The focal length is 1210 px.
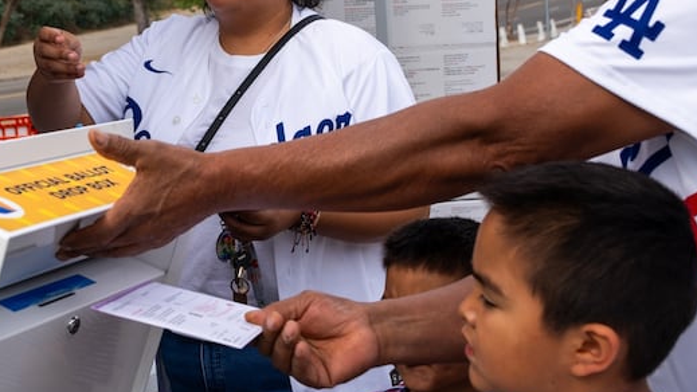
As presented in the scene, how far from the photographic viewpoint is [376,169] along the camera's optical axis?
1.85 meters

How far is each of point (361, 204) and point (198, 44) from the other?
55.3 inches

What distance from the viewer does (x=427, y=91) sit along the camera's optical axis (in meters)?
5.25

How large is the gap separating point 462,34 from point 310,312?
10.9 feet

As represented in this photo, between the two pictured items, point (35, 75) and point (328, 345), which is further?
point (35, 75)

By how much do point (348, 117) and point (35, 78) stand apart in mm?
950

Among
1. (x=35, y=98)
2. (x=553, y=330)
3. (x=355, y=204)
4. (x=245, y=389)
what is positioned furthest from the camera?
(x=35, y=98)

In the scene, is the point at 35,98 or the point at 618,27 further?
the point at 35,98

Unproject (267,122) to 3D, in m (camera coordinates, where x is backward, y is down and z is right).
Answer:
(-2.93, -0.18, -0.20)

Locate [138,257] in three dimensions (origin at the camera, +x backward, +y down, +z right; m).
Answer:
(-2.02, 0.10, -0.35)

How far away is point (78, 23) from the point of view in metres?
47.0

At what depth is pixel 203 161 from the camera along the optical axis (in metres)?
1.84

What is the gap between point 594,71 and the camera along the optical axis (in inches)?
64.9

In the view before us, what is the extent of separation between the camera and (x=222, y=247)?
9.50ft

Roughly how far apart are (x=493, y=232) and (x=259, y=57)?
5.13 feet

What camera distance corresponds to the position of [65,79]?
325cm

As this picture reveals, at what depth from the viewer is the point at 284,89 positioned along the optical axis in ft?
9.75

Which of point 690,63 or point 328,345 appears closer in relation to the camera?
point 690,63

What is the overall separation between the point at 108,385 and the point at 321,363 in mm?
363

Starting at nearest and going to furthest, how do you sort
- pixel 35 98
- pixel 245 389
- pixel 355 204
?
pixel 355 204 < pixel 245 389 < pixel 35 98

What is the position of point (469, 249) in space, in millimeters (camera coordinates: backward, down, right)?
(-2463, 104, 235)

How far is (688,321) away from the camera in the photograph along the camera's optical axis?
1.57 meters

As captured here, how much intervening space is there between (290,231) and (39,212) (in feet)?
4.56
